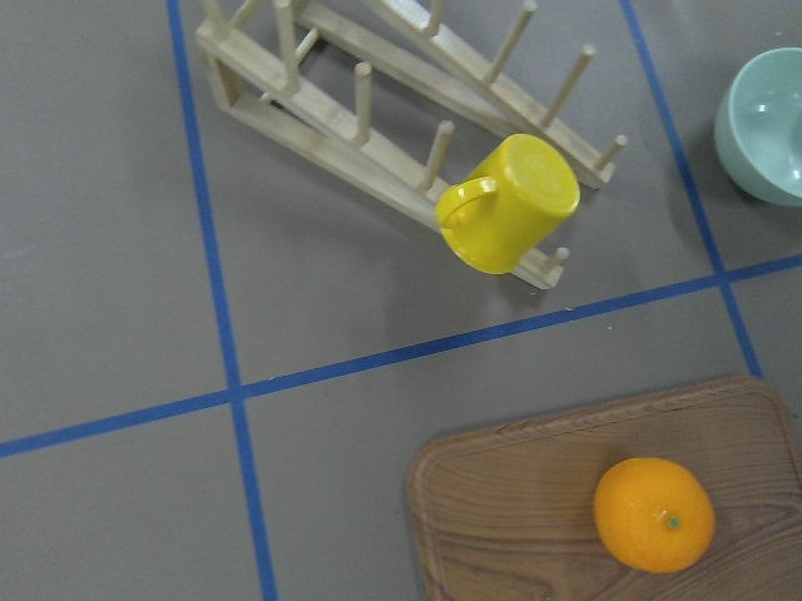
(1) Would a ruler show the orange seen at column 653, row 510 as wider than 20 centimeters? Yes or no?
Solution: No
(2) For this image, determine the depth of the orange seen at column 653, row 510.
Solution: 364 millimeters
